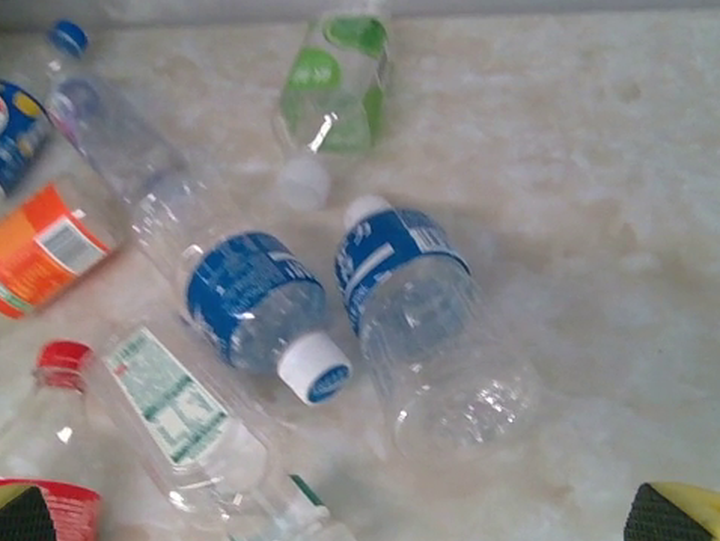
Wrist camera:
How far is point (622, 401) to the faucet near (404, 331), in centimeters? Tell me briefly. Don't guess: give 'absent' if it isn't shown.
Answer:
absent
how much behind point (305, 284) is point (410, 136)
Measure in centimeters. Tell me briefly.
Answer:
Point (410, 136) sits 11.2 cm further back.
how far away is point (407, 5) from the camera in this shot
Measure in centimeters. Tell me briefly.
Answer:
Looks like 49.0 cm.
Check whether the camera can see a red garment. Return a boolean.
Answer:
false
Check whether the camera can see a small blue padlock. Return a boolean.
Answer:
false
